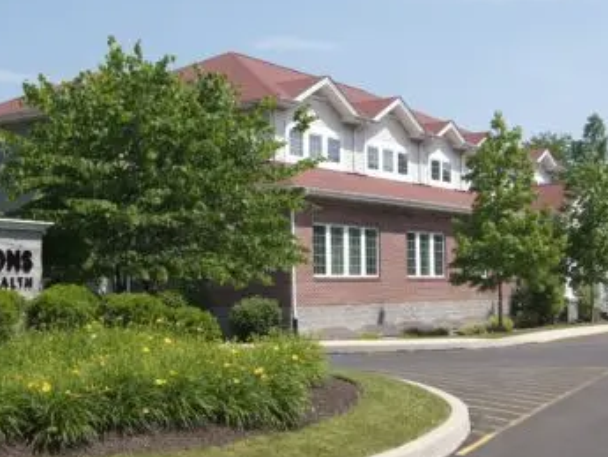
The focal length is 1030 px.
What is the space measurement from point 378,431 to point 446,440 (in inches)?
27.8

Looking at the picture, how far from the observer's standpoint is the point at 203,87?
20.2m

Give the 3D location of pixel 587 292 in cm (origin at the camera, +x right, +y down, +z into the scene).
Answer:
(1246, 279, 4555)

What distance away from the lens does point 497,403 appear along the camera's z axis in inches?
533

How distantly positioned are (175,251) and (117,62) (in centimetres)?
390

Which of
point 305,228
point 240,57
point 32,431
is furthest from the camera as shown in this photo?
point 240,57

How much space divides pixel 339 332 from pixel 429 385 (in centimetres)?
1507

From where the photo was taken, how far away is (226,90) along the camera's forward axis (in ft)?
66.8

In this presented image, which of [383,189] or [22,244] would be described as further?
[383,189]

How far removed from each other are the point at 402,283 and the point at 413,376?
672 inches

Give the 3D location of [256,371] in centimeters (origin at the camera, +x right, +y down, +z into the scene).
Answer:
(-45, 136, 981)

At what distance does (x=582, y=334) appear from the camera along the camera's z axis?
3158 centimetres

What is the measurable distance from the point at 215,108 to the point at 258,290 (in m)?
10.3

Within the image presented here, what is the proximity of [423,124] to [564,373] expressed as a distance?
23.8m

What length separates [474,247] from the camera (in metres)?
31.5

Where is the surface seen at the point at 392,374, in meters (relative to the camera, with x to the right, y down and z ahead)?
(1.47, 2.45, 17.23)

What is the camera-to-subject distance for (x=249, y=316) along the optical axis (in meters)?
26.8

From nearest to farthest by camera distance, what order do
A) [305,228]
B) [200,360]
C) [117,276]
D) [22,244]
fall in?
[200,360] → [22,244] → [117,276] → [305,228]

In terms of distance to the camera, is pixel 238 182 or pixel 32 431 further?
pixel 238 182

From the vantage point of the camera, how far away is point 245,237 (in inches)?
737

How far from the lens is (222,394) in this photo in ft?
30.6

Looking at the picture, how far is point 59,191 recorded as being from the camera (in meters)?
18.2

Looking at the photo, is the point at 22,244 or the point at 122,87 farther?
the point at 122,87
